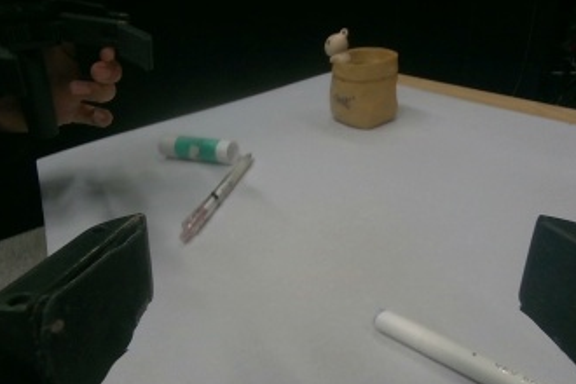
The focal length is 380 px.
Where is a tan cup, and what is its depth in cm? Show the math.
Location: (365, 75)
Endpoints: (330, 88), (395, 88)
Span in pixels = 395 − 330 = 65 px
True span ≈ 7.5 cm
Distance = focal length × true span ÷ span in pixels = 380 × 7.5 ÷ 65 = 43.8 cm
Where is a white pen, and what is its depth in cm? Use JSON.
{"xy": [503, 379], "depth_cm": 17.0}
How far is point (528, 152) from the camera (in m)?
0.362
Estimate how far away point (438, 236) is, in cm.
27.4
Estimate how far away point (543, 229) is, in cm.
7.7
